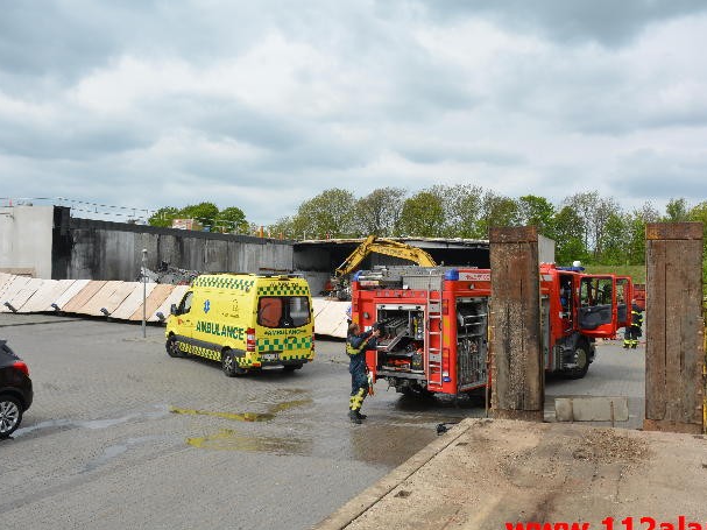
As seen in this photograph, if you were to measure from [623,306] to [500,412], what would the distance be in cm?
1177

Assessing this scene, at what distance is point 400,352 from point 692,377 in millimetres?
6219

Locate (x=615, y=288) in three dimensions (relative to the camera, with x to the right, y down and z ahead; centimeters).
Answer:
(692, 62, 1643)

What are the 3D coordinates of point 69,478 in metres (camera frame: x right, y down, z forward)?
(-3.38, 2.54, 7.59)

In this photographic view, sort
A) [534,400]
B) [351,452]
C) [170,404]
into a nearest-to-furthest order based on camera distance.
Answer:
[534,400]
[351,452]
[170,404]

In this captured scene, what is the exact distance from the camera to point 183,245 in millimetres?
39468

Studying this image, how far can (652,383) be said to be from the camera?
6.36 m

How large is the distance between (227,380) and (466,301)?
6352mm

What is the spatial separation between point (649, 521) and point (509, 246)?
370cm

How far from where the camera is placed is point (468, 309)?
37.2ft

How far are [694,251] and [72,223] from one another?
1299 inches

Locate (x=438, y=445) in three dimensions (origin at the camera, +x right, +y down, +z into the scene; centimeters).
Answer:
(75, 160, 555)

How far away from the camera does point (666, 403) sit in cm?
632

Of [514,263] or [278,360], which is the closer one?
[514,263]

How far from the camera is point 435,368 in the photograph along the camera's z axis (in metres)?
11.0

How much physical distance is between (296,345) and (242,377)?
147 cm

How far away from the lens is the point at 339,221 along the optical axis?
71210 mm

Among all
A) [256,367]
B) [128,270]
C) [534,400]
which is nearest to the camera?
[534,400]

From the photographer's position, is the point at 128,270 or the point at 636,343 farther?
the point at 128,270

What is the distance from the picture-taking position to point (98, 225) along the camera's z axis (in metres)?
34.6

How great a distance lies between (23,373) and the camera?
31.8 feet

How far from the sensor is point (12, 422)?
946 centimetres
